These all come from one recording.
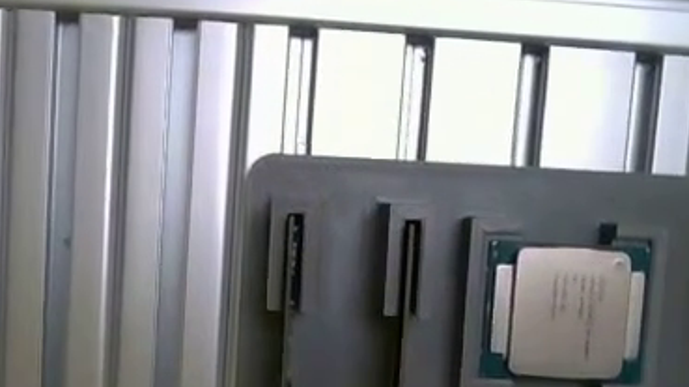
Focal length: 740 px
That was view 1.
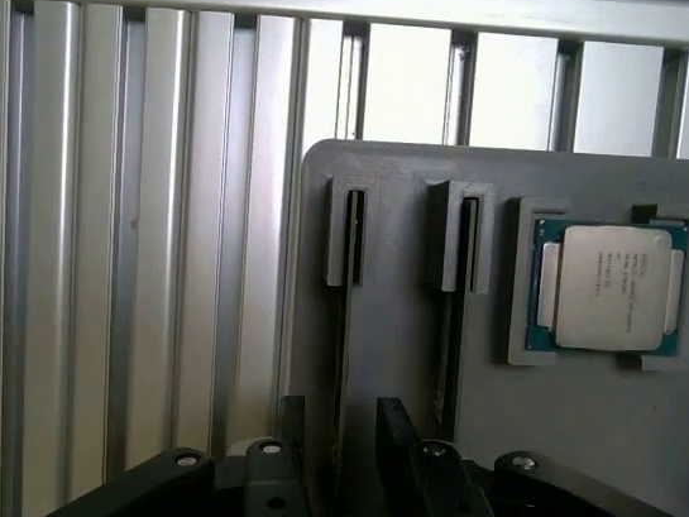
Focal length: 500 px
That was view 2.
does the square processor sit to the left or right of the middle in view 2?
right
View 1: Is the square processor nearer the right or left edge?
right
